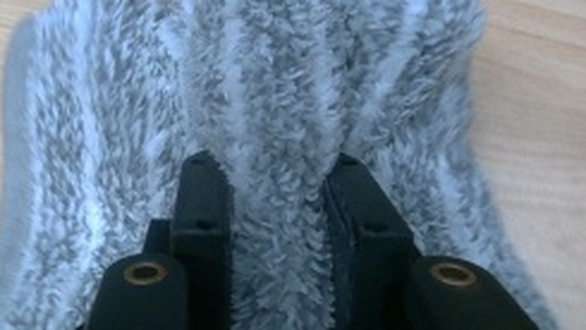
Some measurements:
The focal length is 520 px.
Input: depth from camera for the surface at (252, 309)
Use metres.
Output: 0.086m
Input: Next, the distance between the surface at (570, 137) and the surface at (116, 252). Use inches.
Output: 4.6in
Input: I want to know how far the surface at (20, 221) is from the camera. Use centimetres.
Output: 10.8cm
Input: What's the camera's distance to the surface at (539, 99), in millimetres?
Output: 147mm
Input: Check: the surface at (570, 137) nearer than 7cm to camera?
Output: nope
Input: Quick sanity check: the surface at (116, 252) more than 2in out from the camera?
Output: yep
